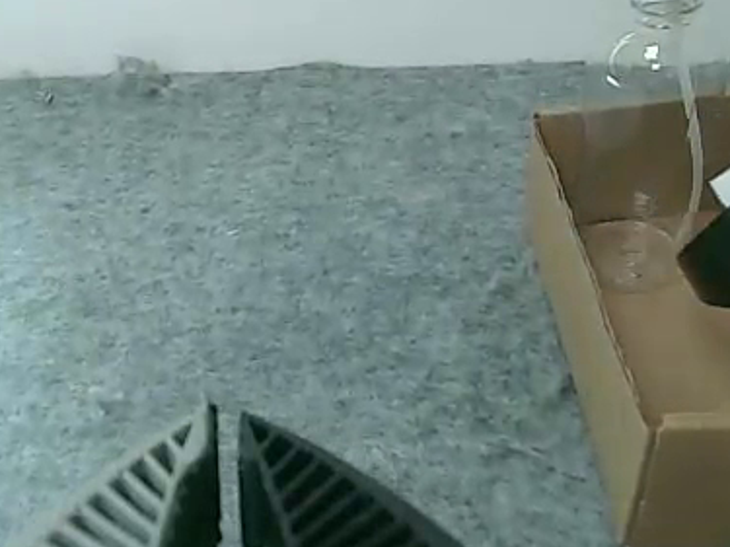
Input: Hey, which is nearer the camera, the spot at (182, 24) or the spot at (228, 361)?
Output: spot at (228, 361)
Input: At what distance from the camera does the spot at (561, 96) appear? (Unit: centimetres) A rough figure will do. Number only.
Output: 51
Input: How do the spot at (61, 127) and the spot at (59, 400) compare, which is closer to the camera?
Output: spot at (59, 400)
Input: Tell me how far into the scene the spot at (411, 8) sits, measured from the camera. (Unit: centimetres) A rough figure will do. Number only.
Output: 57
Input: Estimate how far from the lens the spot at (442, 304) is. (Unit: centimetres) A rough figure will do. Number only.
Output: 40
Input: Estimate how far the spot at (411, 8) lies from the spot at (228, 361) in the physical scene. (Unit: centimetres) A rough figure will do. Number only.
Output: 30
